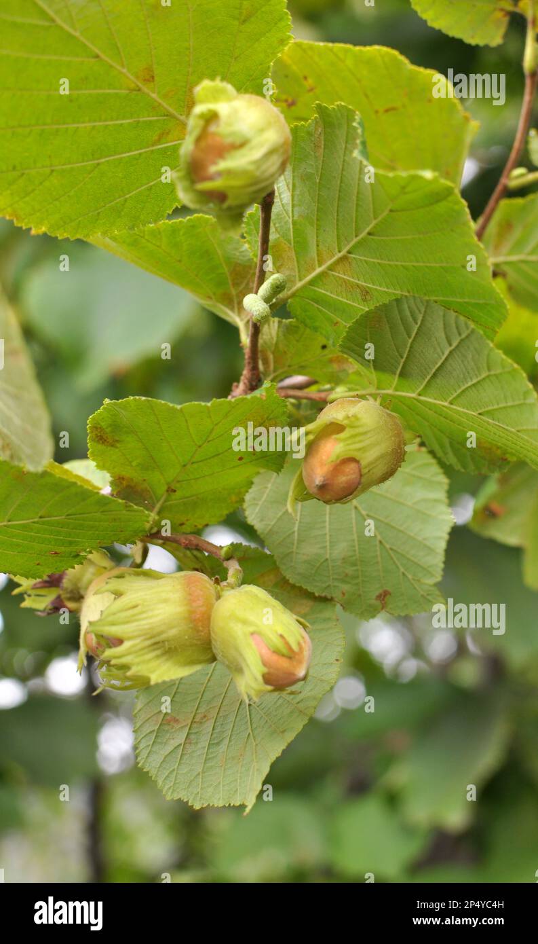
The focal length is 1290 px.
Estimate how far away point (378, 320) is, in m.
0.274
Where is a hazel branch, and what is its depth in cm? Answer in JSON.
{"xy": [254, 327], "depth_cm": 28.5}
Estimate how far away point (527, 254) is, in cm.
39.2
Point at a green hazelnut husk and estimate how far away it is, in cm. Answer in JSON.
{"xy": [231, 152], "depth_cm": 23.3}
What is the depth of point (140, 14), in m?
0.261
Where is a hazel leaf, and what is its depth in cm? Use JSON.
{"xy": [370, 235], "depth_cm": 27.0}
